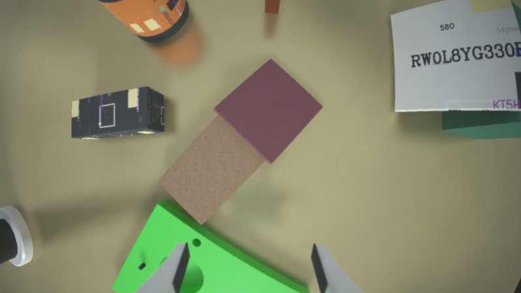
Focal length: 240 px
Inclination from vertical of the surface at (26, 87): 90°
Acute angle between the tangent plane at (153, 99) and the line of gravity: 0°
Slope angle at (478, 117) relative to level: 90°
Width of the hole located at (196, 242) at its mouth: 0.8 centimeters
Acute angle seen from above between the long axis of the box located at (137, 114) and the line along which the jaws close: 4°
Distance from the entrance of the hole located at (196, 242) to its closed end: 1.0 centimeters
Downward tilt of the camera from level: 89°
